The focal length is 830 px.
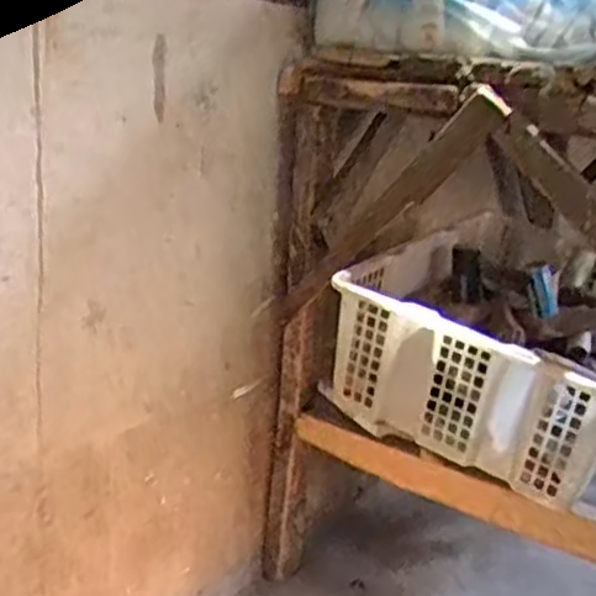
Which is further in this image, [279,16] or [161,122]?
[279,16]

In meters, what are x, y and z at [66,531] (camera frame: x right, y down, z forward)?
(-0.239, 0.240, 0.860)

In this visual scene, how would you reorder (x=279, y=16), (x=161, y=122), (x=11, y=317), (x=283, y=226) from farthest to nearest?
(x=283, y=226) > (x=279, y=16) > (x=161, y=122) > (x=11, y=317)

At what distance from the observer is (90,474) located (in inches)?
34.56

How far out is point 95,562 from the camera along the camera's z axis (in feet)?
2.948

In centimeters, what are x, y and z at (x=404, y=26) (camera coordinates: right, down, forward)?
(11.9, -30.4, 91.8)

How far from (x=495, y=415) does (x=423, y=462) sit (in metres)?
0.134

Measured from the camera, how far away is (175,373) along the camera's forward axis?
0.947m

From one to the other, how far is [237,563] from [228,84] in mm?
628

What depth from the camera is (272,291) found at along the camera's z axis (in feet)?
3.479

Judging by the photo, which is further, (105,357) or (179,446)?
(179,446)

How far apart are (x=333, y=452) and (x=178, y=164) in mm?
434

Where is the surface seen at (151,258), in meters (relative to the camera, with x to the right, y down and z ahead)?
(-0.155, -0.042, 0.874)

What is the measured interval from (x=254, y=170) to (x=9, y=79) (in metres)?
0.352

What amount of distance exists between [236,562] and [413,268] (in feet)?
1.529

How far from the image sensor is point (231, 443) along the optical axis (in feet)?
3.483

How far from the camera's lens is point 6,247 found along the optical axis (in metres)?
0.743

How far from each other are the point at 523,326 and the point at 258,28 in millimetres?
527

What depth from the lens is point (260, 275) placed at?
1.054 meters

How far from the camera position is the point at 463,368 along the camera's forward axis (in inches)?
34.69

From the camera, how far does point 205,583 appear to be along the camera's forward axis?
1067mm

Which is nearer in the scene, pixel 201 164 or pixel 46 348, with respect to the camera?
pixel 46 348

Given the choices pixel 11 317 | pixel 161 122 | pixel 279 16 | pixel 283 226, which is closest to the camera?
pixel 11 317
